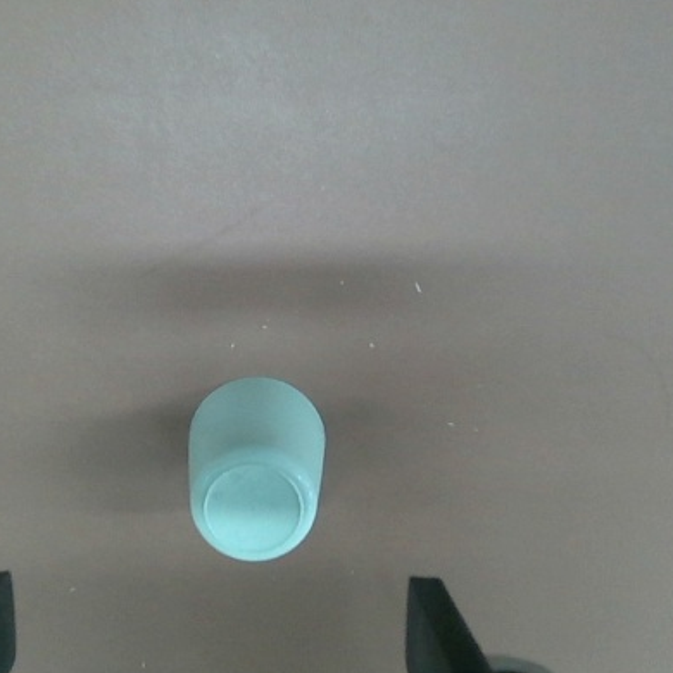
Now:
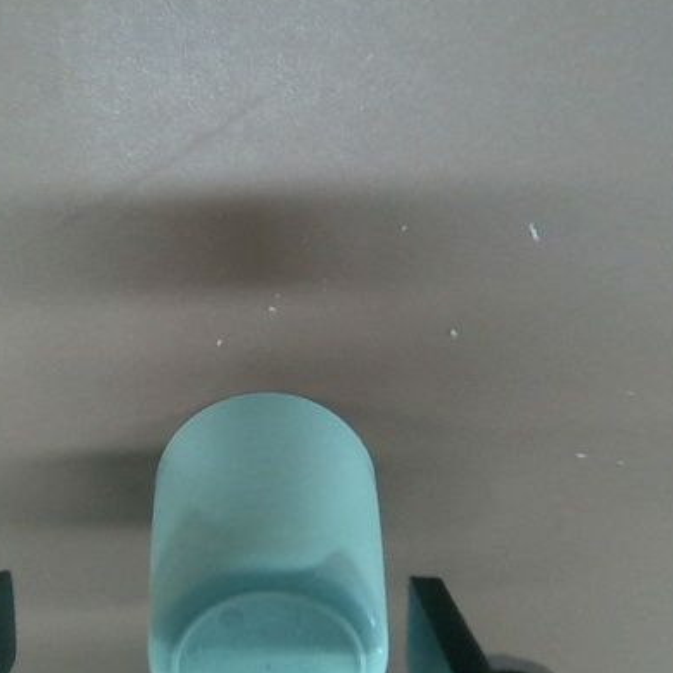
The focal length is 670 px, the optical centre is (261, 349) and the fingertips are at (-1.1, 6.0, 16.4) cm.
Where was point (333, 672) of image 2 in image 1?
[286, 513]
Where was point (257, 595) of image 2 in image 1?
[249, 466]
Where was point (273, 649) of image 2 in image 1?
[256, 499]
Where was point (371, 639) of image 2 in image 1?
[308, 500]
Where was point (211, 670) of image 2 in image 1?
[225, 507]
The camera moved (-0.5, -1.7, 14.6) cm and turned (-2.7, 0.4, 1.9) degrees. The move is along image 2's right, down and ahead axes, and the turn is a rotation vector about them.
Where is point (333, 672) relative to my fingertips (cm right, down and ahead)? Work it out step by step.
In image 1: (286, 513)
Lens distortion: small
Corrected for the turn = (286, 513) rotated by (2.7, -0.4, -1.9) degrees = (286, 479)
Parallax in y = 479 - 672 = -193 px
Pixels from centre = 479 - 349 = 130 px
Depth = (focal length * move down - pixels from centre * move ahead) / parallax = (670 * (-1.7) - 130 * 14.6) / (-193) = (-1139 - 1898) / (-193) = -3037 / (-193) = 15.7 cm
Right of the camera = (x - centre x) * depth / focal length = (333 - 261) * 15.7 / 670 = 1.7 cm
Down from the camera = (y - centre y) * depth / focal length = (672 - 349) * 15.7 / 670 = 7.6 cm
Offset = (right, down, depth) - fingertips = (1.7, 7.6, 15.7) - (-1.1, 6.0, 16.4) = (2.8, 1.6, -0.7) cm
Would closing now pinch that exact spot? maybe
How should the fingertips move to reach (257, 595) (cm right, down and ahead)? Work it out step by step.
In image 1: (249, 466)
Lens distortion: small
Corrected for the turn = (249, 466) rotated by (2.7, -0.4, -1.9) degrees = (248, 434)
Parallax in y = 434 - 595 = -161 px
Pixels from centre = 434 - 349 = 85 px
Depth = (focal length * move down - pixels from centre * move ahead) / parallax = (670 * (-1.7) - 85 * 14.6) / (-161) = (-1139 - 1241) / (-161) = -2380 / (-161) = 14.8 cm
Right of the camera = (x - centre x) * depth / focal length = (257 - 261) * 14.8 / 670 = -0.1 cm
Down from the camera = (y - centre y) * depth / focal length = (595 - 349) * 14.8 / 670 = 5.4 cm
Offset = (right, down, depth) - fingertips = (-0.1, 5.4, 14.8) - (-1.1, 6.0, 16.4) = (1.0, -0.6, -1.6) cm
Would closing now pinch that exact spot? yes
